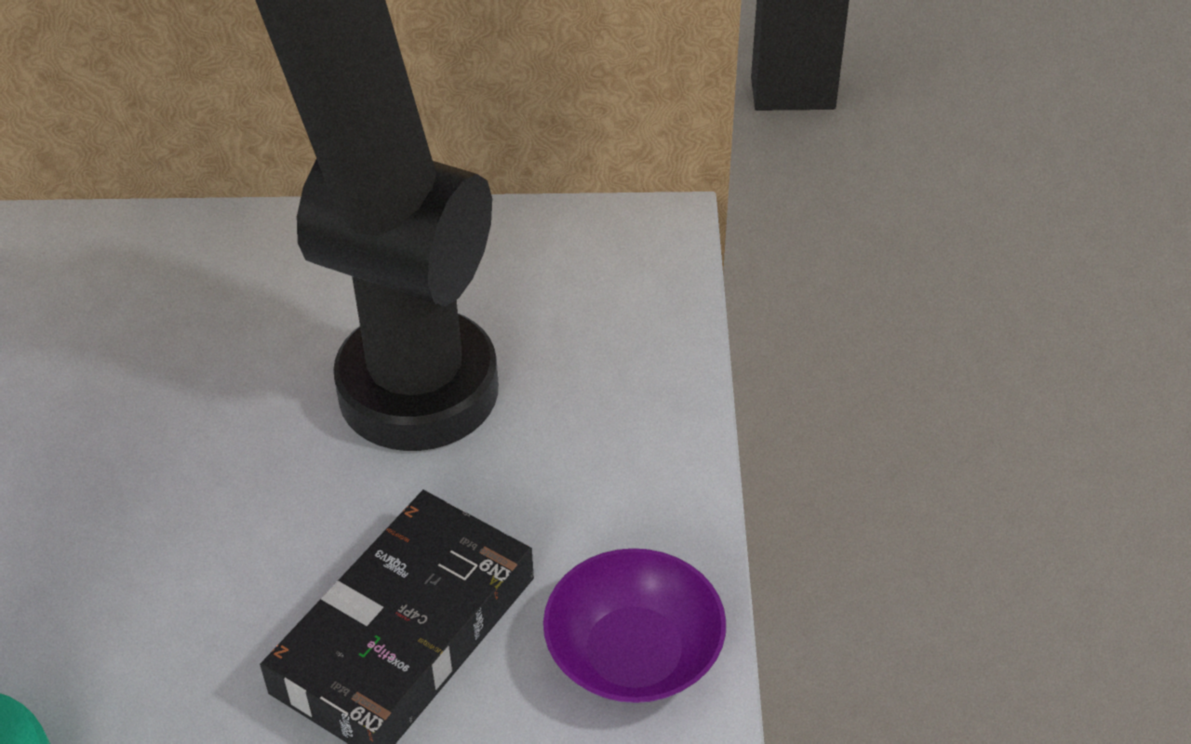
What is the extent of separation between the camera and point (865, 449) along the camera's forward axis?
1978 mm

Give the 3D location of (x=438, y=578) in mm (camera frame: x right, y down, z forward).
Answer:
(-96, 127, 1005)

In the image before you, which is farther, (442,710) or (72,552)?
(72,552)

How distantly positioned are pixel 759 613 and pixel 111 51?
963mm

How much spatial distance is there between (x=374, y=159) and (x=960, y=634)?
1091 millimetres

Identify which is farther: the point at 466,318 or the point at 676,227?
the point at 676,227

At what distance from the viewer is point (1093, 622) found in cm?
180.6

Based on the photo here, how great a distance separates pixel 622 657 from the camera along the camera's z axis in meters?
1.001

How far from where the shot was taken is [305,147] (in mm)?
1265

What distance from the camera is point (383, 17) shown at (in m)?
0.873

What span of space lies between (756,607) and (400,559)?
2.871ft

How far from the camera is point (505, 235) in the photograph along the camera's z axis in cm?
126.8

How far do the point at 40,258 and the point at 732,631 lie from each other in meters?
0.617

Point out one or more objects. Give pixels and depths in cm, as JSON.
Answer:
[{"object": "bowl", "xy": [635, 625], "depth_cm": 101.7}]

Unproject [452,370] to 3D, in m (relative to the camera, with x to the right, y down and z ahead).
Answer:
(-0.097, -0.001, 1.113)

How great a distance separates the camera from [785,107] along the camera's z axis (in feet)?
7.933

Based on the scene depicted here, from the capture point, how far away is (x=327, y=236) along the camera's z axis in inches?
39.77

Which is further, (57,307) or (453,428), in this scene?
(57,307)
